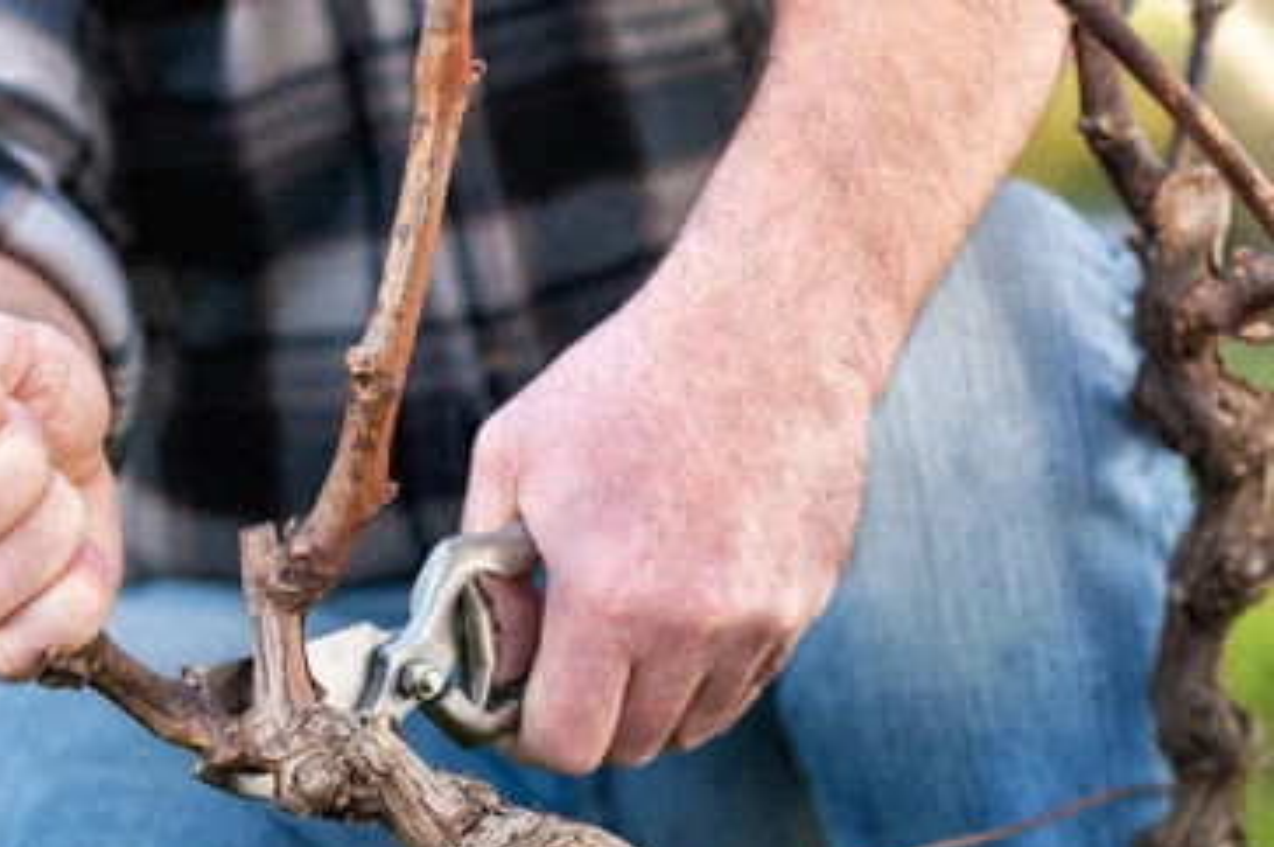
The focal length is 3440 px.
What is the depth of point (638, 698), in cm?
88.9
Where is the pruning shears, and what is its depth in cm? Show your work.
Location: (407, 656)
Edge pixels: (197, 768), (540, 561)
Size in pixels = √((540 − 197)² + (768 − 561)²) = 401 px
Physical size ≈ 10.0 cm
Distance = focal length × physical size ÷ size in pixels = 3440 × 10.0 ÷ 401 = 85.8 cm
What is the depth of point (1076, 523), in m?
0.986
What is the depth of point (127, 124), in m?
1.112
